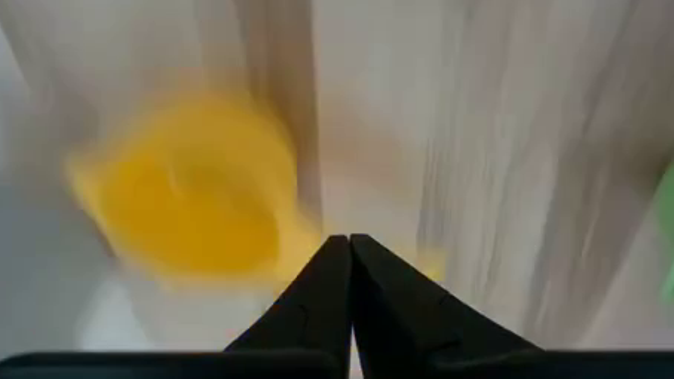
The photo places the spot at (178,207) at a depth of 20cm.
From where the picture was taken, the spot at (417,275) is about 8cm away.
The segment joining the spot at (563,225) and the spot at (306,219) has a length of 11cm.
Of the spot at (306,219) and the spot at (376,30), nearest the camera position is the spot at (376,30).
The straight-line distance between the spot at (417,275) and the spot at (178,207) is 14cm.
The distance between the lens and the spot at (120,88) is 20cm.
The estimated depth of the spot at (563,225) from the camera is 21cm.
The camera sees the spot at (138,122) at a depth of 21cm.
